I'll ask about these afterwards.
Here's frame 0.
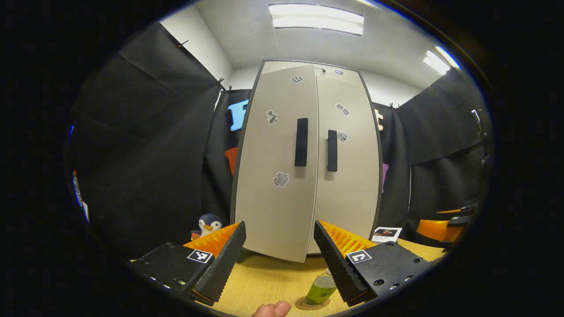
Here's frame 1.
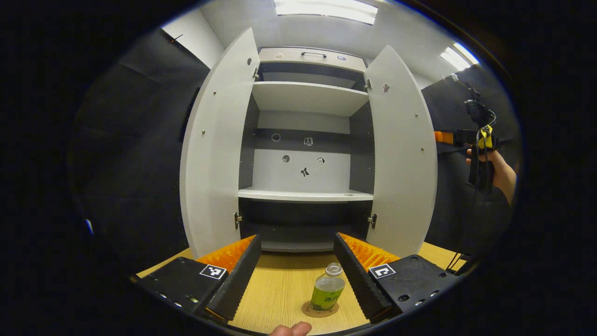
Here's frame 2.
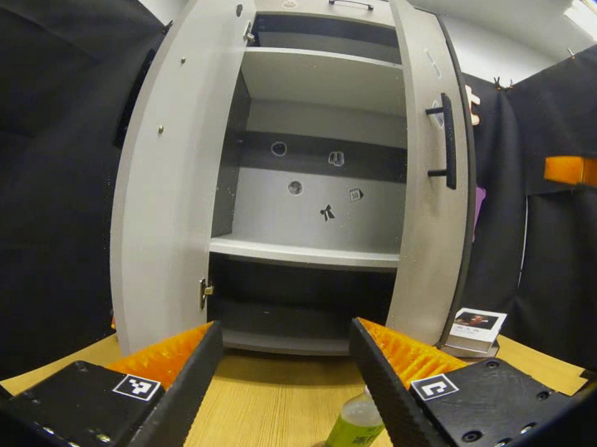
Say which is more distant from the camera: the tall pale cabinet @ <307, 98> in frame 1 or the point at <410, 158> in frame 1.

the tall pale cabinet @ <307, 98> in frame 1

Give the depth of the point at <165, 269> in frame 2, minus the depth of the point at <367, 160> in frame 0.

-163 mm

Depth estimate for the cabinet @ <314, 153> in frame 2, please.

675 mm

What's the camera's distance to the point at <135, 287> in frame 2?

183 mm

